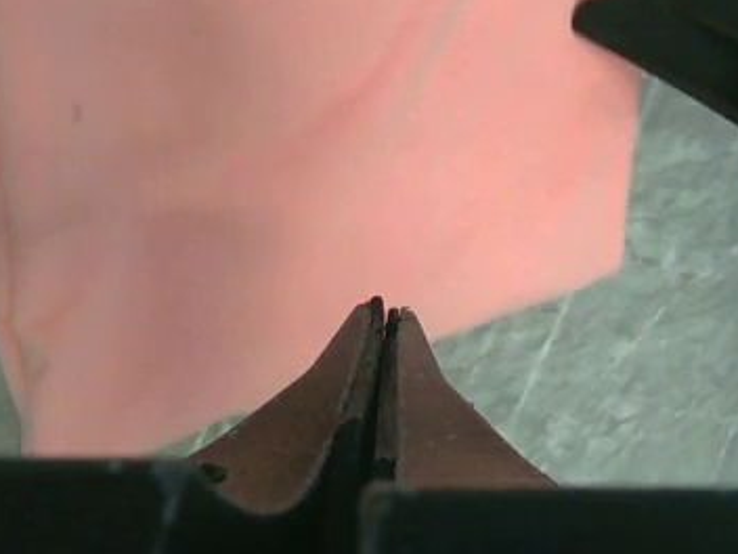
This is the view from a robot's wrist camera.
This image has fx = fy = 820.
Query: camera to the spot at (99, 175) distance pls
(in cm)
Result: 21.4
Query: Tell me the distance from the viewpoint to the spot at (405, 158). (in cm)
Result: 26.7
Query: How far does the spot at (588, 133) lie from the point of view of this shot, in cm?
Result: 30.8
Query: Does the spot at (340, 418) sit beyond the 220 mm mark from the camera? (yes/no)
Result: no
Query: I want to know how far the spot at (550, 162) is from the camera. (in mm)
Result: 302
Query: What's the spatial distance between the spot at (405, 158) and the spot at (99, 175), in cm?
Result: 9.7
